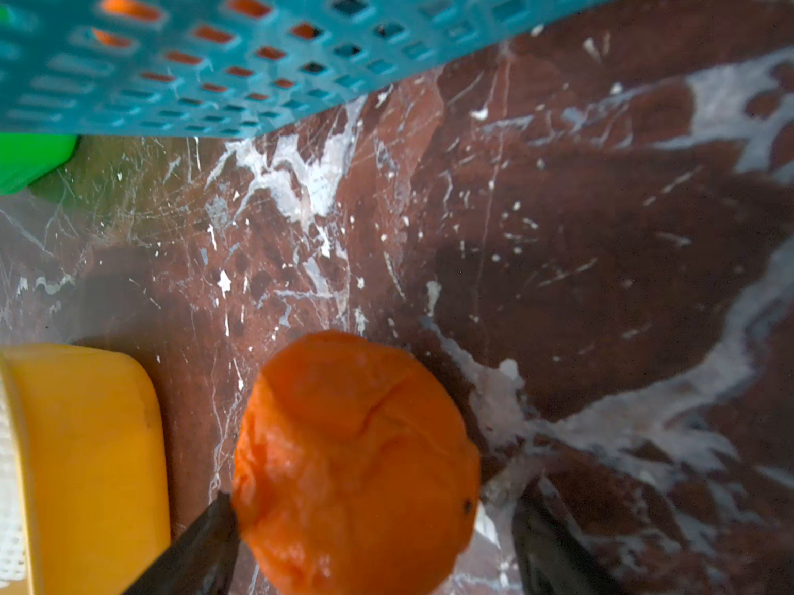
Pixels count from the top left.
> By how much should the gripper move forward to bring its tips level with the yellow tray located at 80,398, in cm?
About 7.4 centimetres.
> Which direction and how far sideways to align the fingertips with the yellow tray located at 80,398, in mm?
About 149 millimetres to the left.
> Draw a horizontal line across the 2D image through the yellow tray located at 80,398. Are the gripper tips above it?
No.
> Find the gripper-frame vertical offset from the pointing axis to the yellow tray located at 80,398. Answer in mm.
Move the gripper 29 millimetres down.
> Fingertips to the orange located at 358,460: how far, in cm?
Roughly 2.4 centimetres.
